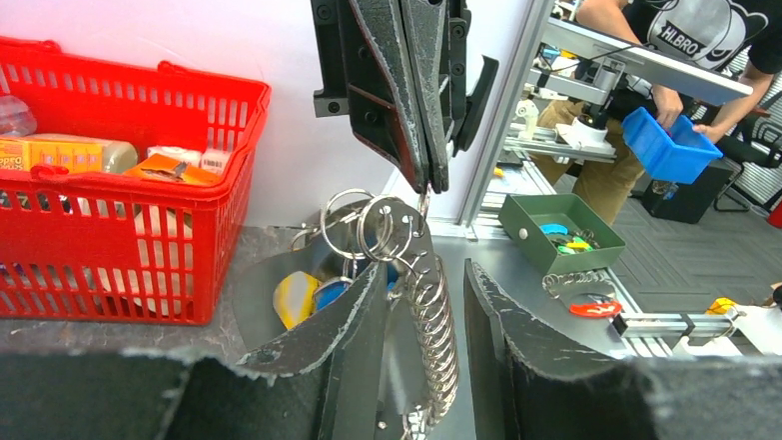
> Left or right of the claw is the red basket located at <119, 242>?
left
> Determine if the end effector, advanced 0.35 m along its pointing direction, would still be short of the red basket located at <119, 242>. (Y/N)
N
